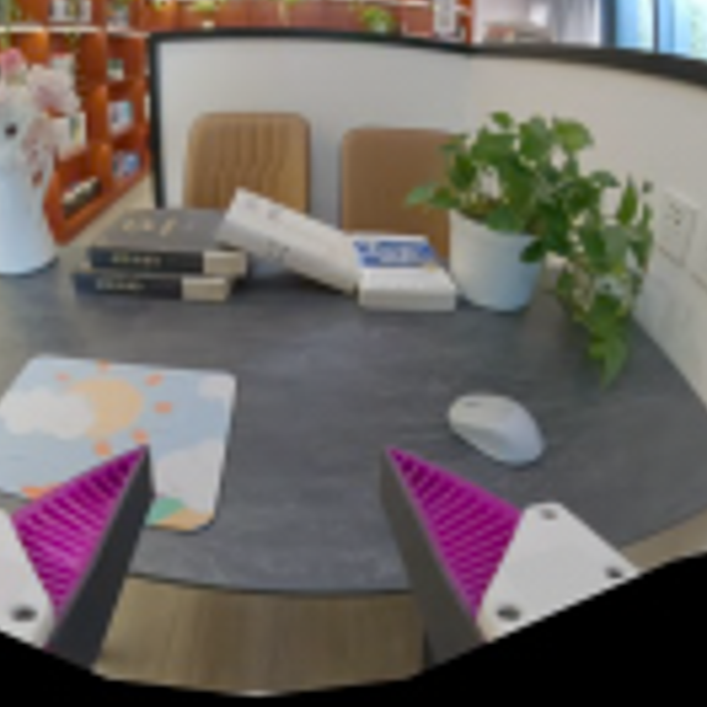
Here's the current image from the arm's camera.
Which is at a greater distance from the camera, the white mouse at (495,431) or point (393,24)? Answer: Point (393,24), I'd say.
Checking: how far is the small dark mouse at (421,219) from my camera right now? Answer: I can't spot any small dark mouse.
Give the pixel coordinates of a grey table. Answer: (275,399)
